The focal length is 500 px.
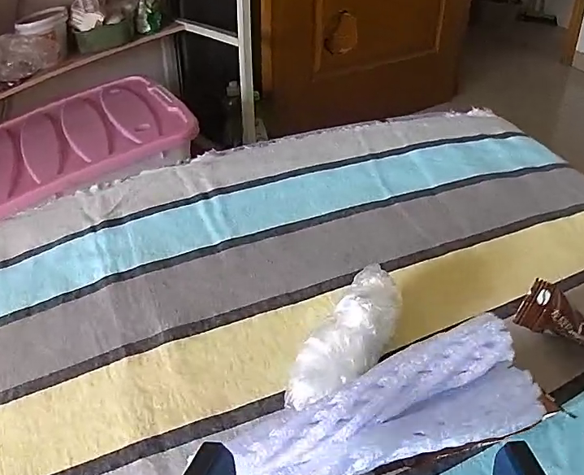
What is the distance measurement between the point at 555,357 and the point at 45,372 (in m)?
0.24

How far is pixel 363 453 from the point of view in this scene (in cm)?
13.6

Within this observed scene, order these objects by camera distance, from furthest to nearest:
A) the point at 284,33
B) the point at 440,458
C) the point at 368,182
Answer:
the point at 284,33
the point at 368,182
the point at 440,458

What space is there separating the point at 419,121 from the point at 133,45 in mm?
907

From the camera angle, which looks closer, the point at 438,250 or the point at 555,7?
the point at 438,250

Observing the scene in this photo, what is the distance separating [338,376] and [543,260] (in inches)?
5.87

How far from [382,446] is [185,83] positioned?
4.318ft

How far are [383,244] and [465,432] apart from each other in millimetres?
145

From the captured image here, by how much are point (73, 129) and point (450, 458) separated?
88.3cm

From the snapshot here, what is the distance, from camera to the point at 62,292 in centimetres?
24.8

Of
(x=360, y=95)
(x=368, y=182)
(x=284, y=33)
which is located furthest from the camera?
(x=360, y=95)

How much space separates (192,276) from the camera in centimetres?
25.2

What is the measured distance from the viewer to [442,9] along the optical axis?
142.1cm

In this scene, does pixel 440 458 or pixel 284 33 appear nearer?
pixel 440 458

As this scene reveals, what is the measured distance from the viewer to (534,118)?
5.420 feet

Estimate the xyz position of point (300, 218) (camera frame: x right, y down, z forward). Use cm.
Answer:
(0.5, -1.1, 28.9)

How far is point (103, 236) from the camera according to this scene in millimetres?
283

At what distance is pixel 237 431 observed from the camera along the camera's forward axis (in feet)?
0.60

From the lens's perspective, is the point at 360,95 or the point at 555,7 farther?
the point at 555,7

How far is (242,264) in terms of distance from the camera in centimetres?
25.9

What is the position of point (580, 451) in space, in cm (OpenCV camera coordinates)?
(11.5, 8.4, 16.2)

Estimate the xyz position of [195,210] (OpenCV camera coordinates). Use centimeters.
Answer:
(-5.8, -1.7, 29.8)

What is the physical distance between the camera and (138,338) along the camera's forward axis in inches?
8.71
